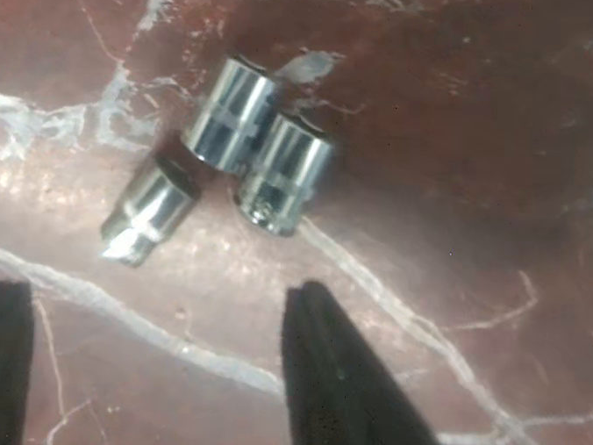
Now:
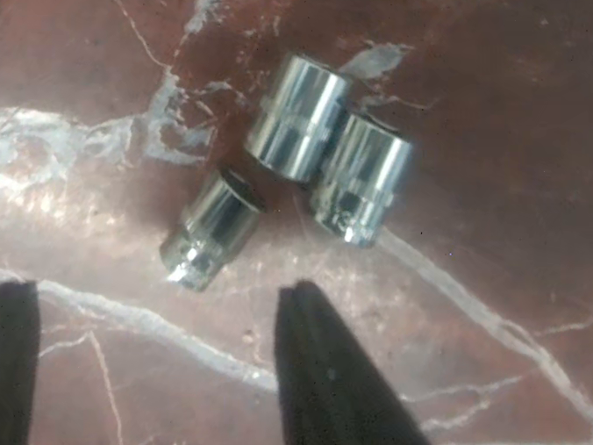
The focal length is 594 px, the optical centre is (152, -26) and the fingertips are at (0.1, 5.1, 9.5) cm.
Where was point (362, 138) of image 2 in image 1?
[285, 137]
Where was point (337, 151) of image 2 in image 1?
[263, 147]
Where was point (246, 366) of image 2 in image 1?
[177, 341]
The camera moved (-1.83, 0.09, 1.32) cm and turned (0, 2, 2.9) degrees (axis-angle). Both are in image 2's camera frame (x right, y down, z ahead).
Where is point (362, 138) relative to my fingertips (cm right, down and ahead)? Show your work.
Match in image 1: (285, 137)
Lens distortion: small
With the camera's turn undone = (285, 137) rotated by (0, -2, -2.9) degrees = (271, 129)
Parallax in x = 271 - 362 = -91 px
Pixels from centre = 271 - 152 = 119 px
Depth = (focal length * move right - pixels from centre * move ahead) / parallax = (594 * (-1.83) - 119 * 1.32) / (-91) = (-1087.02 - 157.08) / (-91) = -1244.1 / (-91) = 13.7 cm
Right of the camera: about 4.9 cm
Down from the camera: about 3.5 cm
From the fingertips = (right, down, depth) - fingertips = (4.9, 3.5, 13.7) - (0.1, 5.1, 9.5) = (4.8, -1.6, 4.2) cm
Would closing now pinch that exact spot? no
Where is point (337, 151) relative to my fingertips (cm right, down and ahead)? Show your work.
Match in image 1: (263, 147)
Lens distortion: small
With the camera's turn undone = (263, 147) rotated by (0, -2, -2.9) degrees = (250, 141)
Parallax in x = 250 - 337 = -87 px
Pixels from centre = 250 - 152 = 98 px
Depth = (focal length * move right - pixels from centre * move ahead) / parallax = (594 * (-1.83) - 98 * 1.32) / (-87) = (-1087.02 - 129.36) / (-87) = -1216.38 / (-87) = 14.0 cm
Right of the camera: about 4.4 cm
Down from the camera: about 3.9 cm
From the fingertips = (right, down, depth) - fingertips = (4.4, 3.9, 14.0) - (0.1, 5.1, 9.5) = (4.3, -1.2, 4.5) cm
Would closing now pinch that exact spot? no
